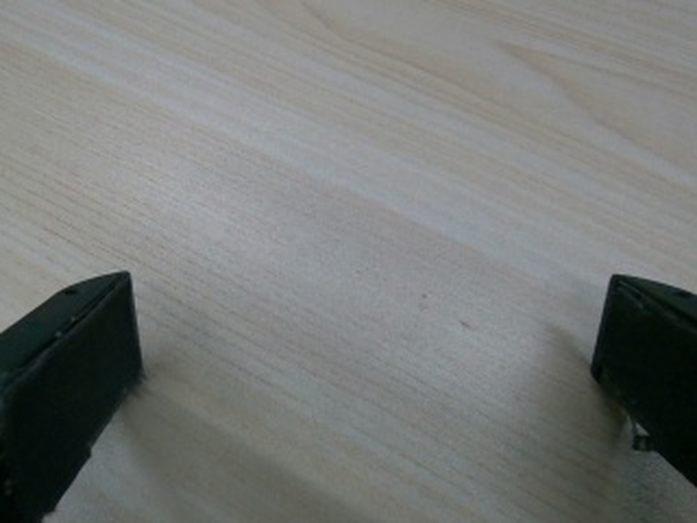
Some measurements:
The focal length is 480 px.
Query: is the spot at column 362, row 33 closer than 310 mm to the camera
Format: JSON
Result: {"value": true}
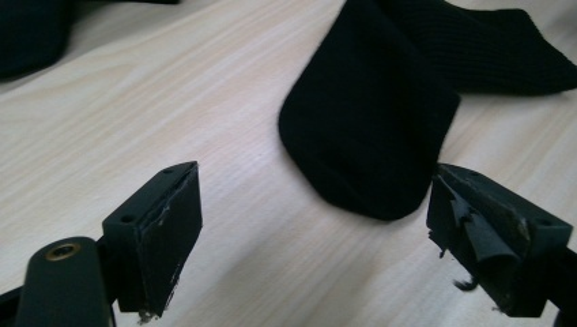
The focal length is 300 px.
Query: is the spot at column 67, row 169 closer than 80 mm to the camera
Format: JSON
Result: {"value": false}
